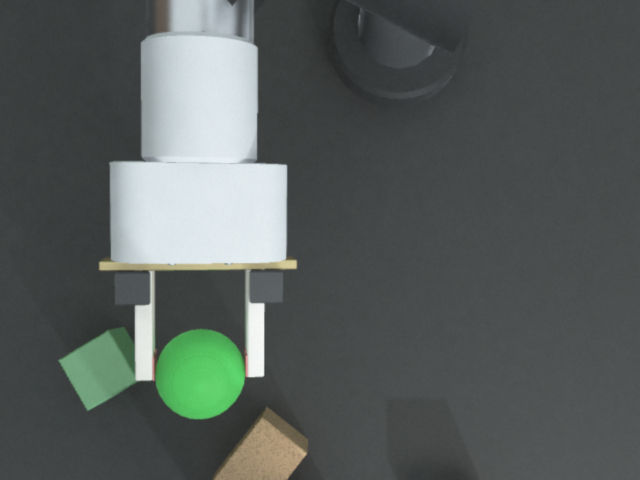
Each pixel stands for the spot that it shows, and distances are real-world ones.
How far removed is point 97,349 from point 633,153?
1.515 ft

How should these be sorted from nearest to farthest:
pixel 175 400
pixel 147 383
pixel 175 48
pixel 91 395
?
pixel 175 48 < pixel 175 400 < pixel 91 395 < pixel 147 383

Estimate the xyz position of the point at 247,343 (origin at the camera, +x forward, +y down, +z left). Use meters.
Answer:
(0.448, 0.065, 0.046)

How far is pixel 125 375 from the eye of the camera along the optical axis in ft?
1.761

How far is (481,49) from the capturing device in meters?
0.599

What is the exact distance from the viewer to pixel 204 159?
411 mm

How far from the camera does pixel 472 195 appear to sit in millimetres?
590

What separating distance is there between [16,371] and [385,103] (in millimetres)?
374

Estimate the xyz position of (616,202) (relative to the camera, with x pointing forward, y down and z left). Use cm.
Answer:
(59.0, -3.1, -24.7)

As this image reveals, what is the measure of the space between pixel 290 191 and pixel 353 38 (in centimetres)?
13.3

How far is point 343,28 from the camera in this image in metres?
0.564

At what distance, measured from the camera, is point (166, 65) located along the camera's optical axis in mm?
407

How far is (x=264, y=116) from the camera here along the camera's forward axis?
1.952 ft

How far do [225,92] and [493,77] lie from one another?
10.97 inches

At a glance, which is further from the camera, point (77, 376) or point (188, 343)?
point (77, 376)

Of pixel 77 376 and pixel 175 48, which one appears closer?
pixel 175 48

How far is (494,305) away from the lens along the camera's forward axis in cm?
58.4
